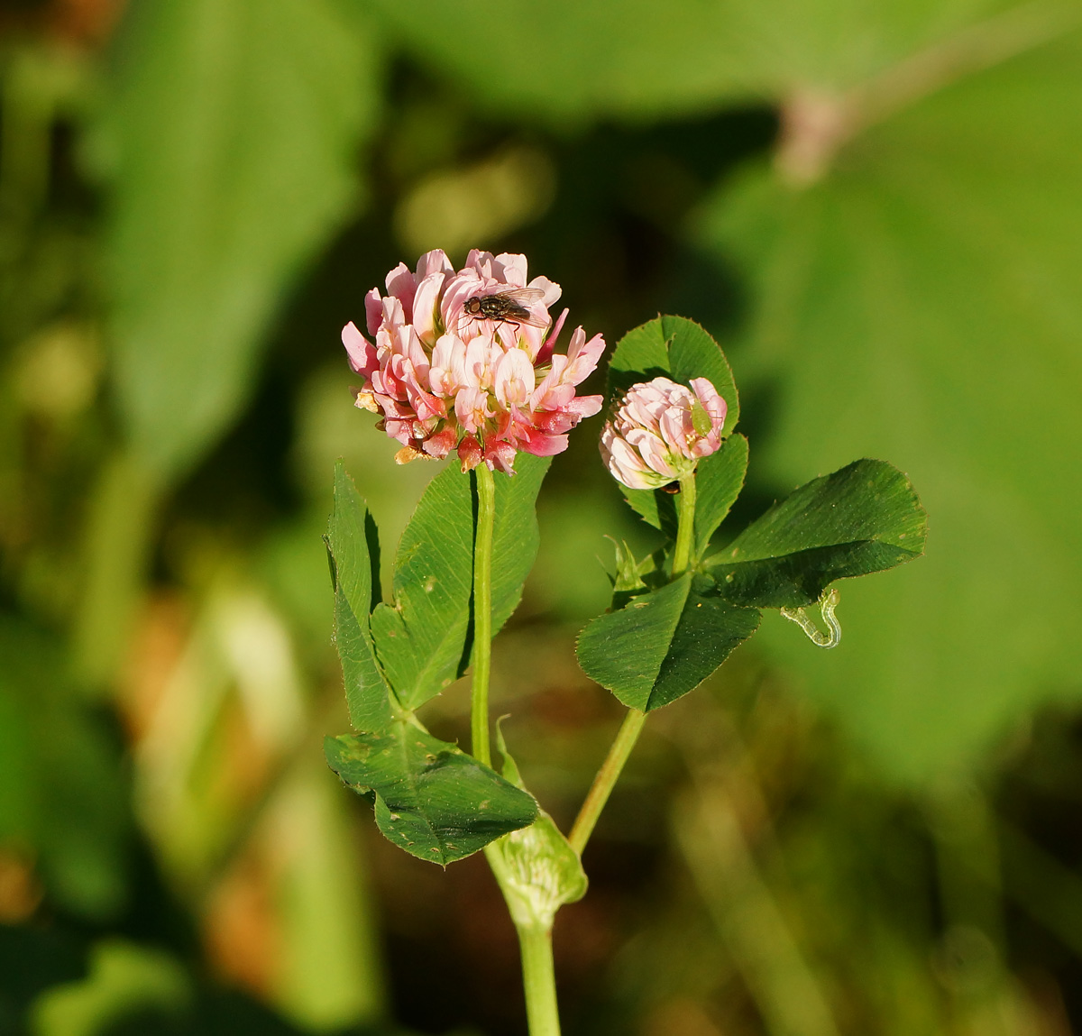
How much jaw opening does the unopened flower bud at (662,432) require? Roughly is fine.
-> 0.01 metres.
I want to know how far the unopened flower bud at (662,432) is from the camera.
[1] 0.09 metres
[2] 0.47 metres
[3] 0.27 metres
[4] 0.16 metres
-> 4
